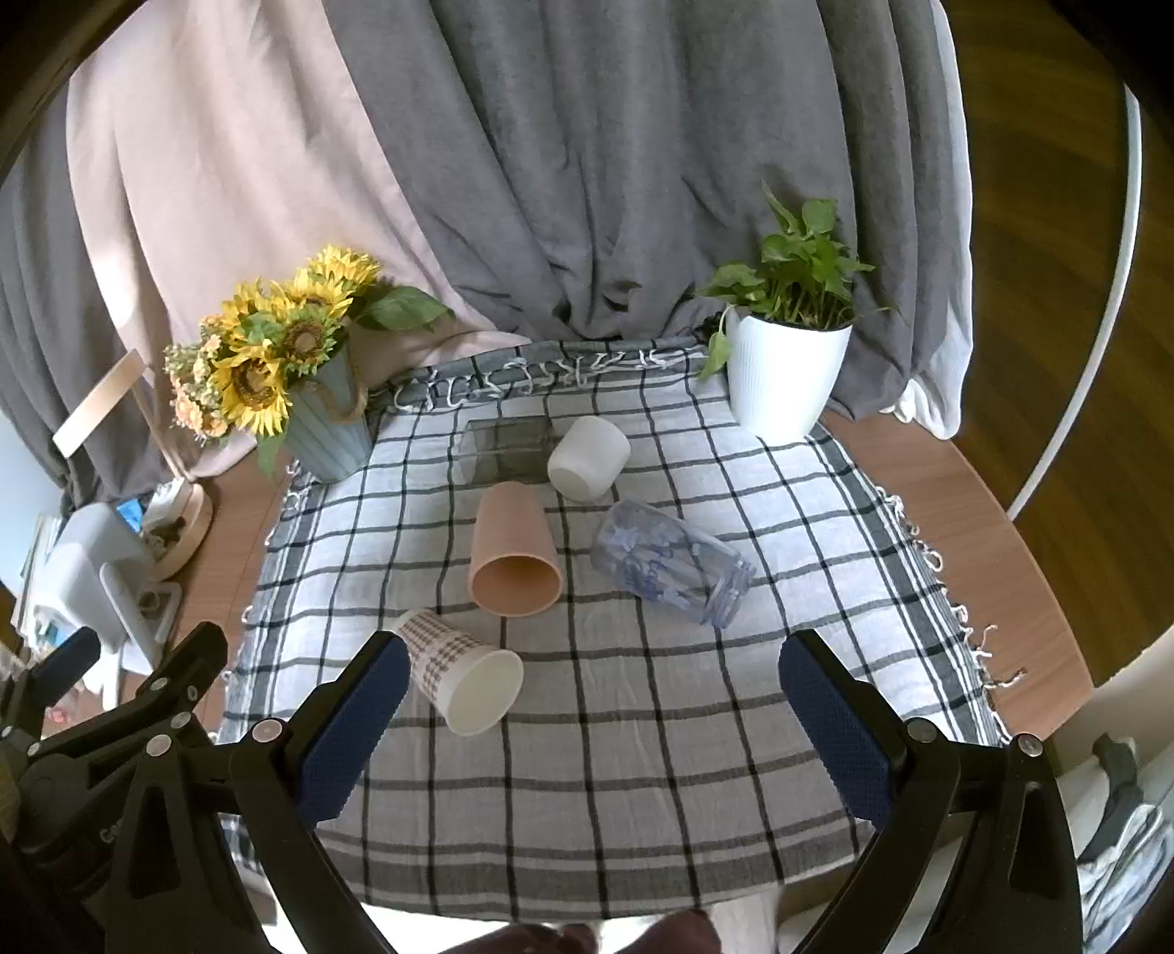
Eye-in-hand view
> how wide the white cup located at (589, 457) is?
2.5 in
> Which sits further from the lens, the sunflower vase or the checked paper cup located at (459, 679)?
The sunflower vase
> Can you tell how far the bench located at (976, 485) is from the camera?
16.6 in
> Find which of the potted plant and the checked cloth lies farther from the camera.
The potted plant
